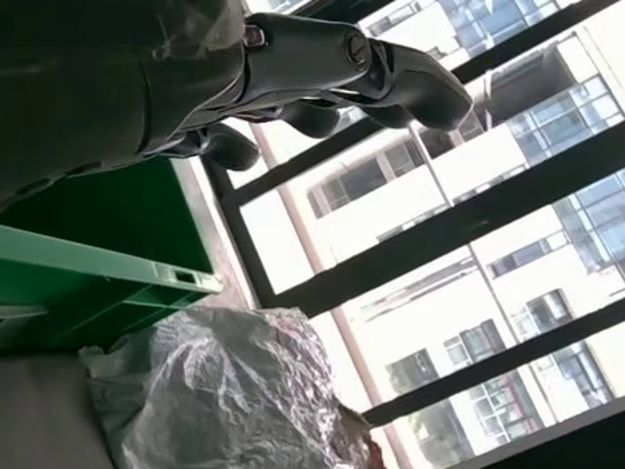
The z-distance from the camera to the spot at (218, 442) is 0.408 m.
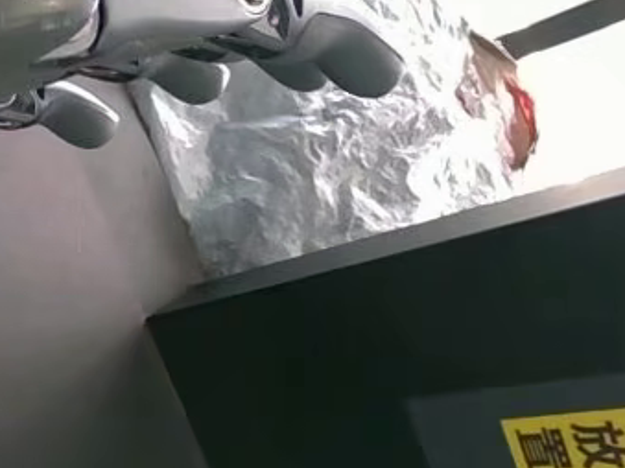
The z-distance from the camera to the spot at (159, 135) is 0.343 m.
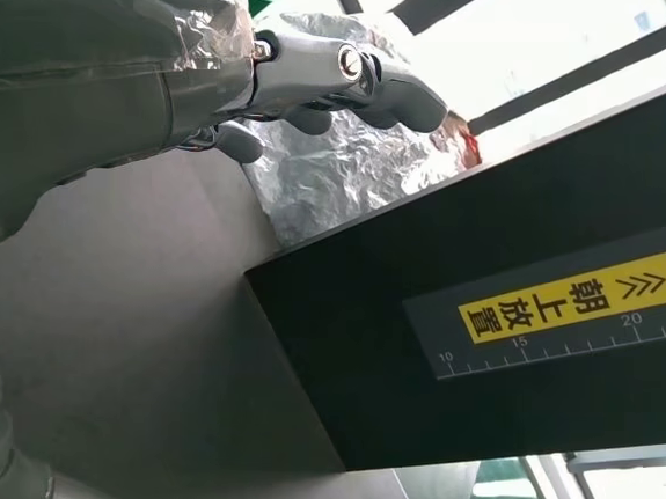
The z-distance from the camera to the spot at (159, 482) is 0.222 m.
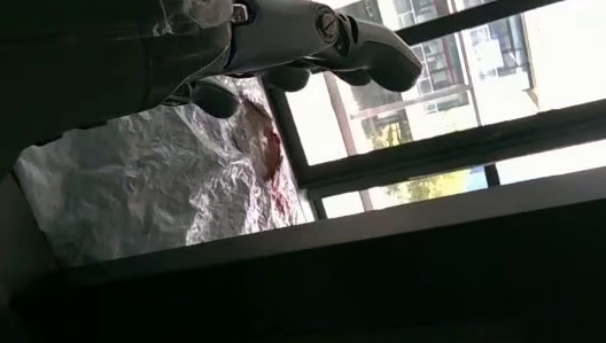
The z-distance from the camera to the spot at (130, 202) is 0.390 m.
